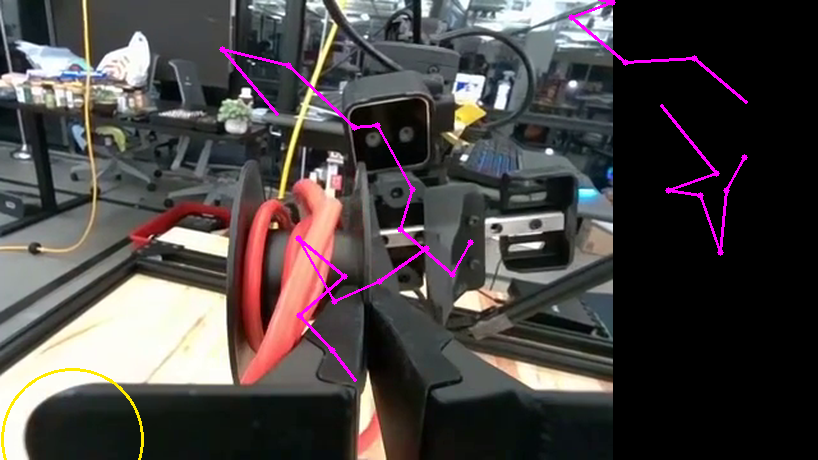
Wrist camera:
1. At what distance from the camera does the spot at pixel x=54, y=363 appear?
46.0 cm
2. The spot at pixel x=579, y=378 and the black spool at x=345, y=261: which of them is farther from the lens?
The spot at pixel x=579, y=378
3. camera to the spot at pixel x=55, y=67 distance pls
216.3 cm
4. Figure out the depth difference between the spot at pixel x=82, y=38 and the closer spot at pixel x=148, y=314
284.1 cm
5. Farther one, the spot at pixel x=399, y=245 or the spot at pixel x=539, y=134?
The spot at pixel x=539, y=134
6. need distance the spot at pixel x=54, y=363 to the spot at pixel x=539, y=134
360.9 cm
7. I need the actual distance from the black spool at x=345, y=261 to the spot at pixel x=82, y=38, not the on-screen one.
408.2 cm
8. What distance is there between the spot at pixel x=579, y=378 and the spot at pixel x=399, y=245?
45.6 cm
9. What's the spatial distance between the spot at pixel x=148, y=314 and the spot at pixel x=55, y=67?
216.3 cm
